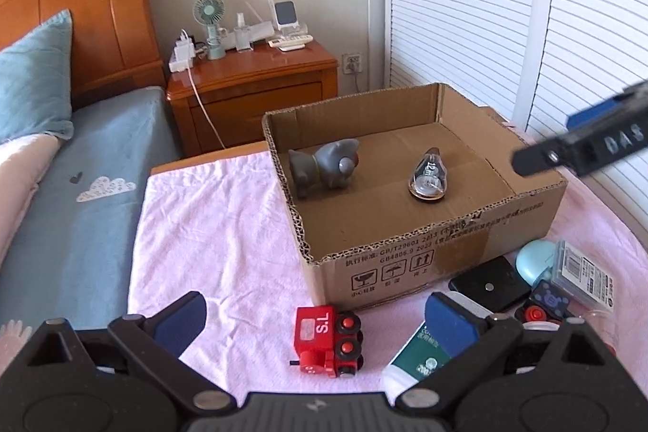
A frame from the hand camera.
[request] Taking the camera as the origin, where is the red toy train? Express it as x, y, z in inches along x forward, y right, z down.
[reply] [9.6, 0.3, 3.6]
